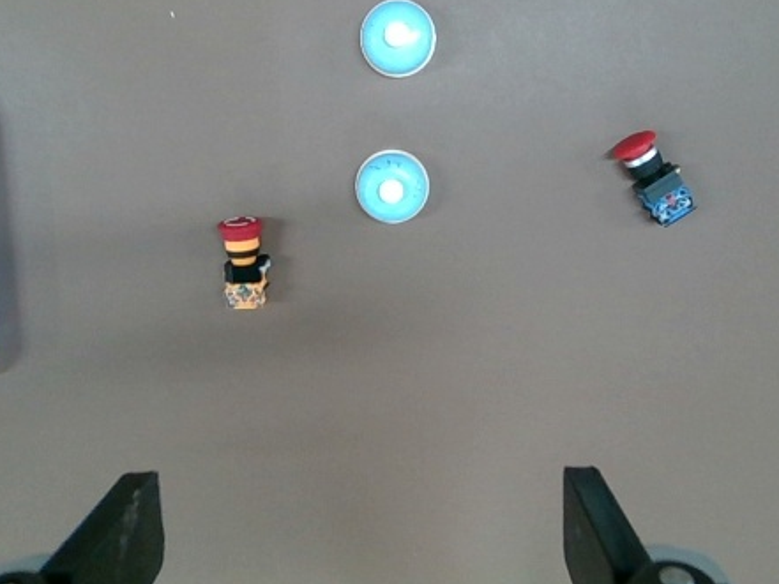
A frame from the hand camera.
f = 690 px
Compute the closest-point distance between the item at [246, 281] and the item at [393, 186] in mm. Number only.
86
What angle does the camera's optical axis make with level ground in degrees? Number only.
74
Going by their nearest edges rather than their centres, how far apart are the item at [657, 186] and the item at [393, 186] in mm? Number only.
157
